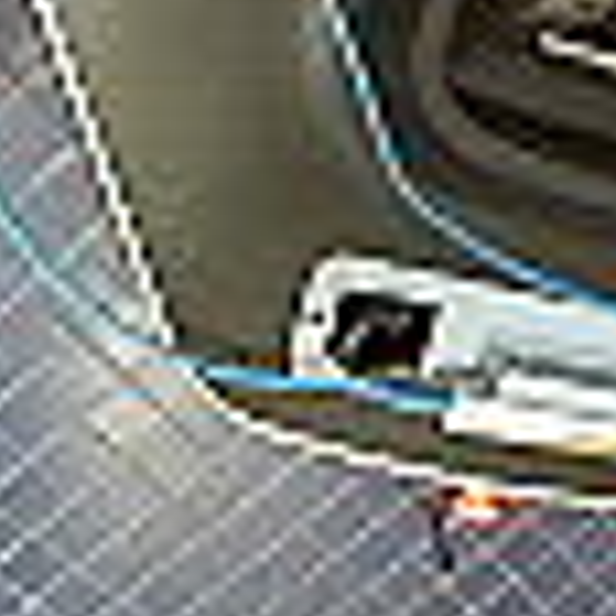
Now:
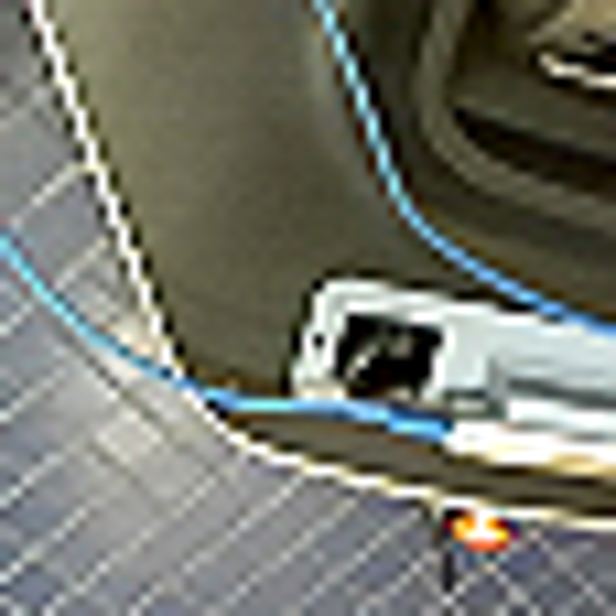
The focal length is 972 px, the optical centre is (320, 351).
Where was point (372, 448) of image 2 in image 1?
[372, 426]
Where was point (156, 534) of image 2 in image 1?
[155, 514]
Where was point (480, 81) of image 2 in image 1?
[480, 59]
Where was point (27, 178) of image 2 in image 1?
[26, 157]
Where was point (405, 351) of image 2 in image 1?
[402, 329]
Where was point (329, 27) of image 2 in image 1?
[329, 7]
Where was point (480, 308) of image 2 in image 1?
[479, 286]
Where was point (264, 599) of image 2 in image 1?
[264, 579]
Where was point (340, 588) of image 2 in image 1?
[339, 568]
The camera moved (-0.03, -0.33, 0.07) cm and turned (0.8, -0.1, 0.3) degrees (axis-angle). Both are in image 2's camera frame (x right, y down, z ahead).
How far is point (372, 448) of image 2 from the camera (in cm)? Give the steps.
In image 1: (372, 426)
Lens distortion: small
With the camera's turn undone = (372, 426) rotated by (-0.8, 0.1, -0.3) degrees = (374, 439)
Disparity in y = 439 − 448 = -9 px, too small to triangulate
Depth ≈ 39.0 cm
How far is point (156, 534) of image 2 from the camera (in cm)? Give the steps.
In image 1: (155, 514)
Lens distortion: small
With the camera's turn undone = (155, 514) rotated by (-0.8, 0.1, -0.3) degrees = (157, 529)
Disparity in y = 529 − 534 = -5 px, too small to triangulate
Depth ≈ 81.1 cm
